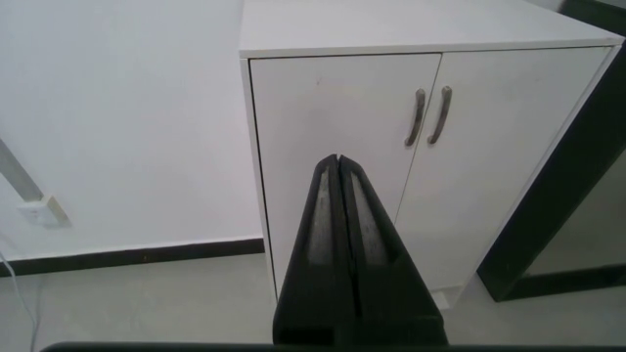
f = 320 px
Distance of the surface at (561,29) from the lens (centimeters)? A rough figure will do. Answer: roughly 38 cm
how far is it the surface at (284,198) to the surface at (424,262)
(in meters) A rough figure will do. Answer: roughly 0.35 m
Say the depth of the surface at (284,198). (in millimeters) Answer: roughly 446 mm
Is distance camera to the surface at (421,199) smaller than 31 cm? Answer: no
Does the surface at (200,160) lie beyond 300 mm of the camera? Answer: yes
